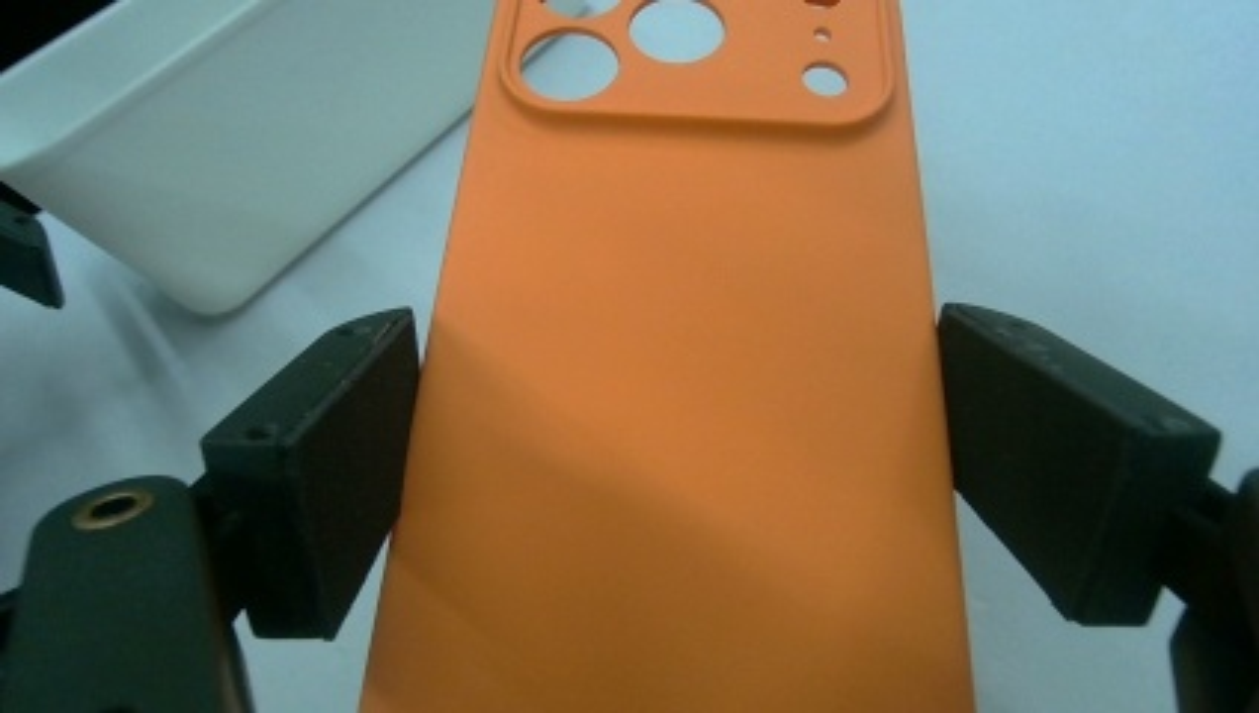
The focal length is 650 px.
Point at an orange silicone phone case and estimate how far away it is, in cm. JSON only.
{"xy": [675, 551], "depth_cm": 8.1}
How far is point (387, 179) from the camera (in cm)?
31.6
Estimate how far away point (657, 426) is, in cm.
8.6
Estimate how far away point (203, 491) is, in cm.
6.5
